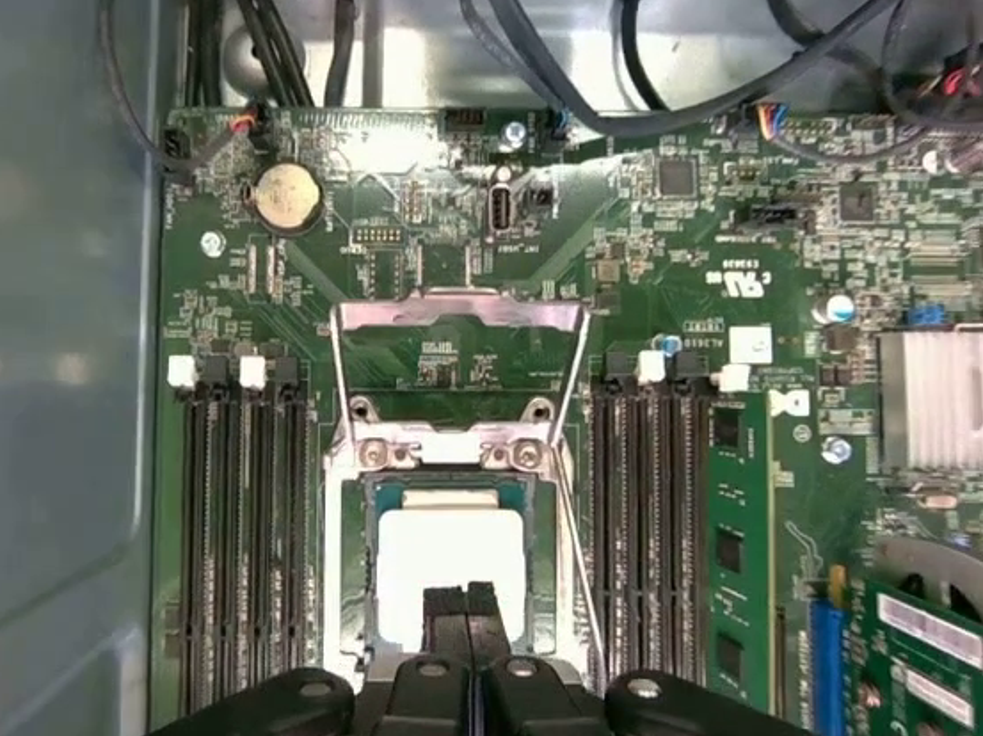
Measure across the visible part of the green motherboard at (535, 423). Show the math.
Real size: about 22.4 cm
Endpoints: (158, 413), (879, 433)
Size in the image = sqrt((879 - 158)^2 + (433 - 413)^2) = 721 px
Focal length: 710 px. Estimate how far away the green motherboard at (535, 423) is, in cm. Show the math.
Distance = focal length * real size / size in the image = 710 * 22.4 / 721 = 22.1 cm
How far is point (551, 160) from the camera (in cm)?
22.3
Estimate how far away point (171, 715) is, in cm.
20.8
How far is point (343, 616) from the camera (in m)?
0.211
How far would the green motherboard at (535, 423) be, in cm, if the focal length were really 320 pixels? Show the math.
Distance = focal length * real size / size in the image = 320 * 22.4 / 721 = 9.9 cm
